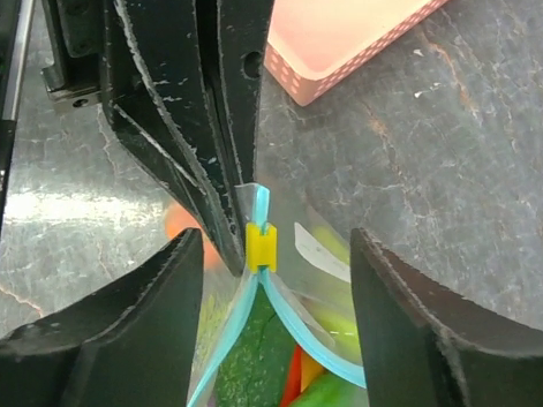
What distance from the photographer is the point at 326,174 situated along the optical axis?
1.522 ft

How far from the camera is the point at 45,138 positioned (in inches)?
17.57

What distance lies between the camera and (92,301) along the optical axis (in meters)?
0.09

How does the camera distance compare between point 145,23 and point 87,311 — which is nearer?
point 87,311

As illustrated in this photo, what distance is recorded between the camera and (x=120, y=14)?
127mm

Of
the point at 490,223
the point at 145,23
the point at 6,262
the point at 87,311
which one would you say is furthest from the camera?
the point at 490,223

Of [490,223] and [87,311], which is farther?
[490,223]

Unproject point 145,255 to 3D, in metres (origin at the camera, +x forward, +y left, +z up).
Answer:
(0.433, 0.108, -0.044)

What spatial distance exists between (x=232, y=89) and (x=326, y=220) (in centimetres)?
30.8

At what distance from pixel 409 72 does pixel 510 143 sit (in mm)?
123

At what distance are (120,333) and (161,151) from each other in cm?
11.8

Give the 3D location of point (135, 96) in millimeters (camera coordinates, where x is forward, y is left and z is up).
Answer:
(182, 50, 39)

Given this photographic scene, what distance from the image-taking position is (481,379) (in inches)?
2.05

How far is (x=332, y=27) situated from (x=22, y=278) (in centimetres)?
36.7

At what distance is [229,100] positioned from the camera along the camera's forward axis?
0.523 ft

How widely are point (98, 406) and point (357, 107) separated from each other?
0.45 metres

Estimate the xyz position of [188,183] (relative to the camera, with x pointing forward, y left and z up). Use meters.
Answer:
(0.191, 0.031, 0.008)

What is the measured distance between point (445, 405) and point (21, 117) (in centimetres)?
46.8

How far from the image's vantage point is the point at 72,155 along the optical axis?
0.45 metres

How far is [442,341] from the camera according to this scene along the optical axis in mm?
68

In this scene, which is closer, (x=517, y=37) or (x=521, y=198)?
(x=521, y=198)

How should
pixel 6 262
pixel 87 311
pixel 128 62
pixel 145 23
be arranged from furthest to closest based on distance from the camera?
pixel 6 262, pixel 128 62, pixel 145 23, pixel 87 311

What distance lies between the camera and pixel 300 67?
0.40 metres
